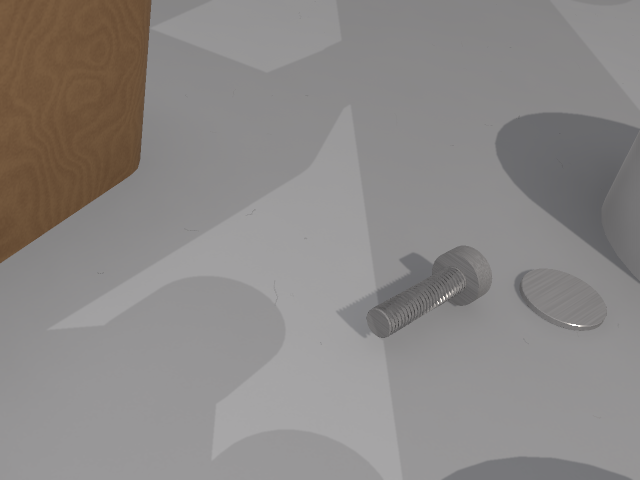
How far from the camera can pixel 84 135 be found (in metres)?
0.194

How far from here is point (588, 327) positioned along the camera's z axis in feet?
0.680

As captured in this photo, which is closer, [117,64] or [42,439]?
[42,439]

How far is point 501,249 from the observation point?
0.233m

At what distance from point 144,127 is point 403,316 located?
0.388 feet

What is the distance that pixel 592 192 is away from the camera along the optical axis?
0.277 meters

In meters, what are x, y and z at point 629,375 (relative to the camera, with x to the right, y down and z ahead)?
(0.081, 0.036, 0.196)

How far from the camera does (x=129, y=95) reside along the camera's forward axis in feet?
0.678

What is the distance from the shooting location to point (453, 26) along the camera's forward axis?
1.323 feet

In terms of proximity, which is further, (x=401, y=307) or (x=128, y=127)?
(x=128, y=127)

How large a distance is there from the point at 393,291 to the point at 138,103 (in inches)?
3.54

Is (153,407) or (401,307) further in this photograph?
(401,307)

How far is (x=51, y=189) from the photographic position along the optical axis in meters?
0.190

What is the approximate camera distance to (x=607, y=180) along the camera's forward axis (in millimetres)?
288

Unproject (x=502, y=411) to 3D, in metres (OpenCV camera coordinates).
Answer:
(0.043, 0.040, 0.176)

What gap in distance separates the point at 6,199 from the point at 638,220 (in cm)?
18.4

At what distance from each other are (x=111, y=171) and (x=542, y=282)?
12.9 centimetres

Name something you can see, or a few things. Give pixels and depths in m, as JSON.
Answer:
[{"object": "bolt", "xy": [449, 281], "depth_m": 0.196}]
